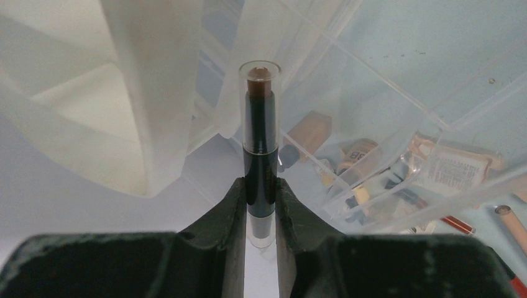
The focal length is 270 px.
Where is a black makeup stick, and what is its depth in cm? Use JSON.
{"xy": [258, 71], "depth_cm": 10.5}
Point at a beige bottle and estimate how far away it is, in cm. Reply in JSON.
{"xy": [310, 133], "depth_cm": 33.0}
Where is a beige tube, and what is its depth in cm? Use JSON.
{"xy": [511, 225], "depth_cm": 26.3}
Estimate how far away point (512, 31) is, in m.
0.186
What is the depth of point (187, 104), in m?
0.130
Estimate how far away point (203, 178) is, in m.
0.547
